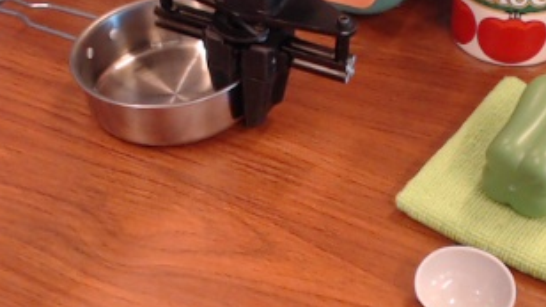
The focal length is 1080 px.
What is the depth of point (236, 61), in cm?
51.6
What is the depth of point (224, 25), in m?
0.501
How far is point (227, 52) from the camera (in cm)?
50.4
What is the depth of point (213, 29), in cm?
50.0
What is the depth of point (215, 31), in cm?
50.0
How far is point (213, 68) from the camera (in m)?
0.515
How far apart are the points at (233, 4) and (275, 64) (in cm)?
3.3
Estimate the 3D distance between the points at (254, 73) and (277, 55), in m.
0.017
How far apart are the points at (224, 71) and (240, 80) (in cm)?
1.7
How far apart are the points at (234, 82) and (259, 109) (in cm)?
1.8
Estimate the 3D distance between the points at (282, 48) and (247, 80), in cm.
4.7
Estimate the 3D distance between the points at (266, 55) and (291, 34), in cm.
1.6
